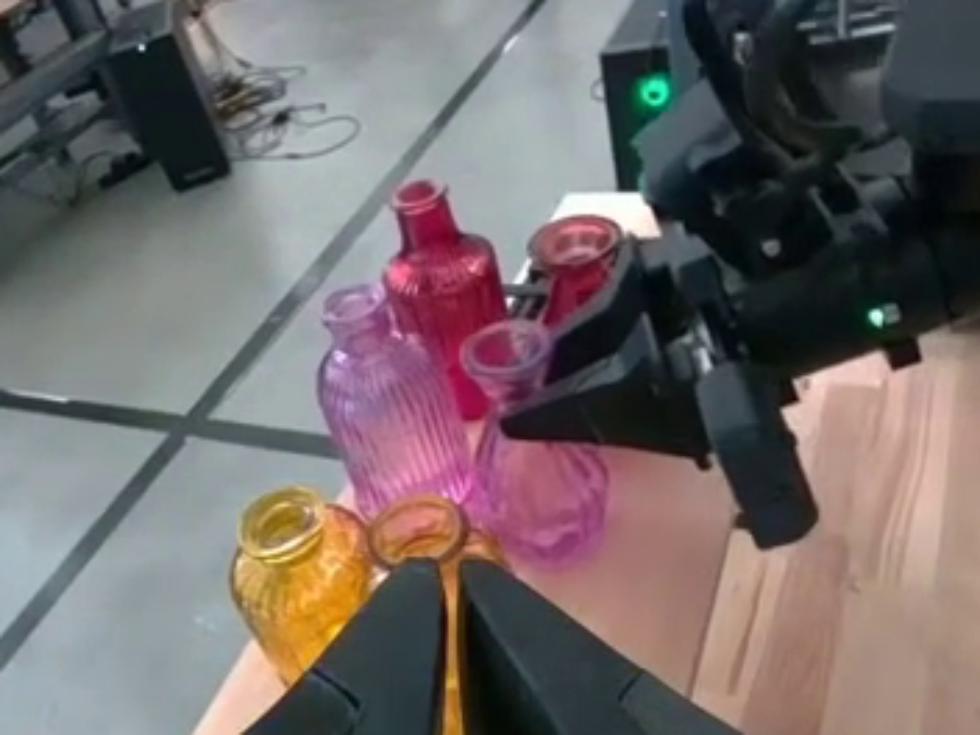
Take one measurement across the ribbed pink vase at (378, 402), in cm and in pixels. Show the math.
True size ≈ 5.5 cm
Endpoints: (328, 421), (446, 379)
Size in the image = √((446 − 328)² + (421 − 379)²) = 125 px
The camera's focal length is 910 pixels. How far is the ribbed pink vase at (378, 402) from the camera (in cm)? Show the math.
Depth = focal length × true size ÷ size in the image = 910 × 5.5 ÷ 125 = 40.0 cm
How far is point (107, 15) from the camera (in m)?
3.746
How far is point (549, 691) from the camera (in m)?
0.071
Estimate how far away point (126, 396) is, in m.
2.541
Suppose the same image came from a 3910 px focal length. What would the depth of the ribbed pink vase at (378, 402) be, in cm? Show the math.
Depth = focal length × true size ÷ size in the image = 3910 × 5.5 ÷ 125 = 172.0 cm
